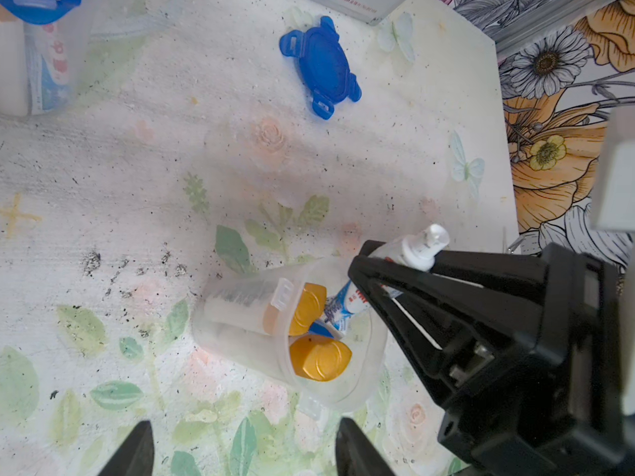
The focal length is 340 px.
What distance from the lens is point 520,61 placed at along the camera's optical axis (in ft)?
2.744

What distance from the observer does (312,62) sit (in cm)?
41.3

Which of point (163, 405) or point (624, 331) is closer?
point (624, 331)

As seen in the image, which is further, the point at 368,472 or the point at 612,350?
the point at 612,350

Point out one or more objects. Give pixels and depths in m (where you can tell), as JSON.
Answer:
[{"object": "slim white-and-blue toothpaste tube", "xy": [344, 302], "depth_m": 0.215}, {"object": "open cup", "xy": [235, 317]}]

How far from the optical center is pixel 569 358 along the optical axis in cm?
14.8

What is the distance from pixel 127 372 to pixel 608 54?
0.911 metres

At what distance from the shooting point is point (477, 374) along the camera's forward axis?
0.519 ft

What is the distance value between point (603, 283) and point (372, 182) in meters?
0.312

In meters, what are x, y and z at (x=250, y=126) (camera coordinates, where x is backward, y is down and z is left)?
(-0.349, -0.109, 0.072)

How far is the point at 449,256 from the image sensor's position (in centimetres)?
19.2

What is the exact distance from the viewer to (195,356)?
27.2cm

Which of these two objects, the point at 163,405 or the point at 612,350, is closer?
the point at 612,350

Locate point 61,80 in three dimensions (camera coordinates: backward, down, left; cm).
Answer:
(-19.7, -9.7, 16.7)

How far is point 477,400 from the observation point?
16.7 cm

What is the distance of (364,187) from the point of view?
45.7 cm

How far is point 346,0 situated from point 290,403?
1.503 feet
